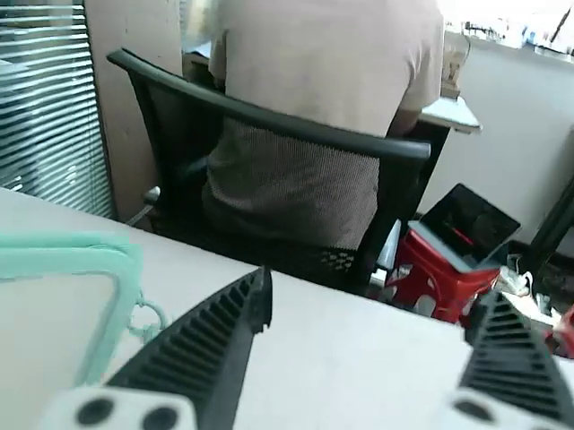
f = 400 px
How far away from the viewer does point column 492, row 116 sit?
I'd estimate 212.0 centimeters.
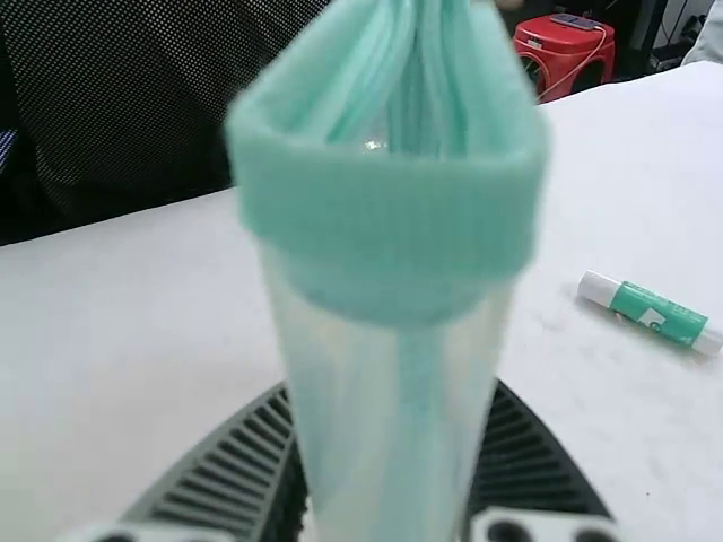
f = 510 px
How far away from the viewer does point column 172, row 379 sit?
I'd estimate 28.6 centimeters.
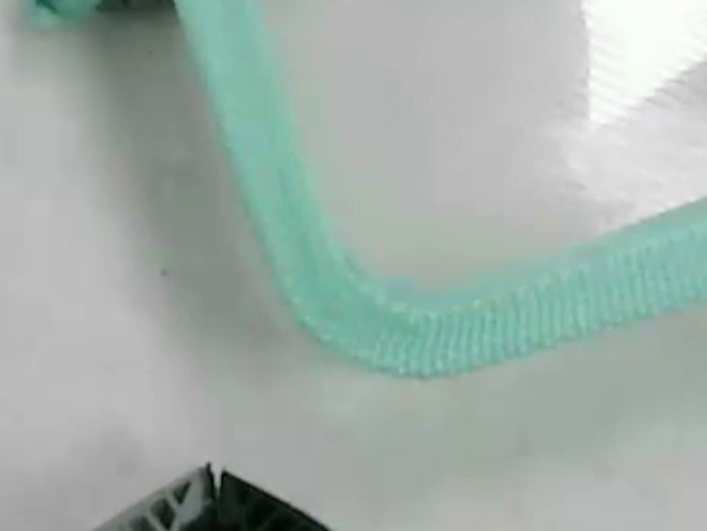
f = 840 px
How far away from the viewer does point column 374, row 344 sit?
I'd estimate 17.0 centimeters.
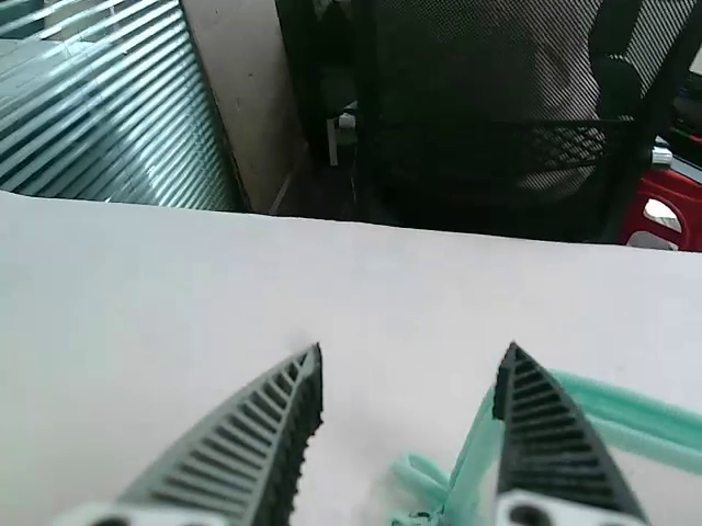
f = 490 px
How far away from the viewer does point column 143, row 452 sit?
I'd estimate 30.0 centimeters.
